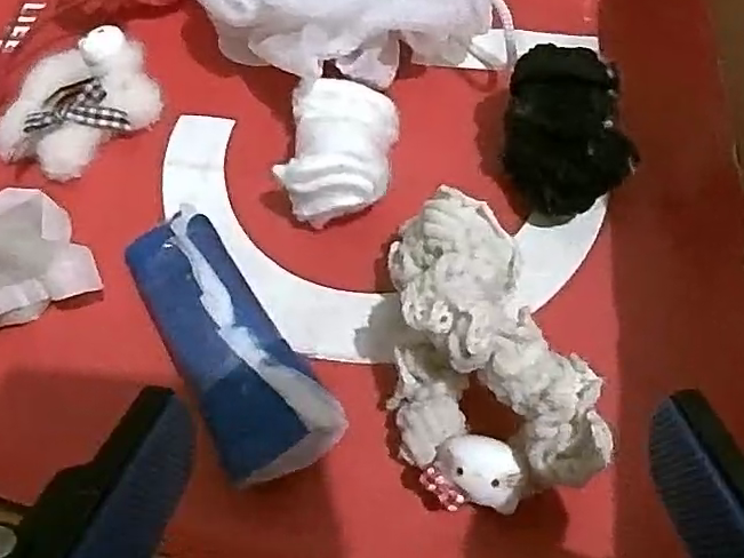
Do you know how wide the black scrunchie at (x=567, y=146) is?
The black scrunchie at (x=567, y=146): about 3.5 cm.
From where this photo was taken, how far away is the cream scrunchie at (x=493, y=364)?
Depth: 13.8 cm.
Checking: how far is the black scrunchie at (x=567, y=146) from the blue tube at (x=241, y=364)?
About 10.0 cm.
